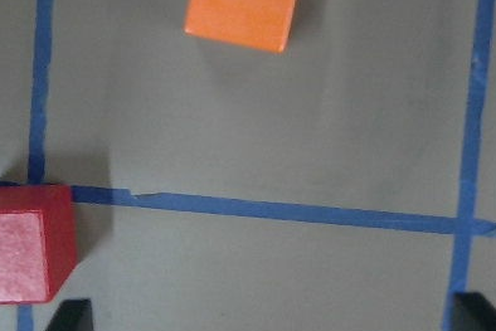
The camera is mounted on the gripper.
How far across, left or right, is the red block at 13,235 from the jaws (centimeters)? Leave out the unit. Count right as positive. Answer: -11.6
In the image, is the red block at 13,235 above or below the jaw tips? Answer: above
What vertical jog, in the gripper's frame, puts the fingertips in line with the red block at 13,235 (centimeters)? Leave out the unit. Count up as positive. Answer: -2.4
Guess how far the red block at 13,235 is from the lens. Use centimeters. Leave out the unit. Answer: 28.8
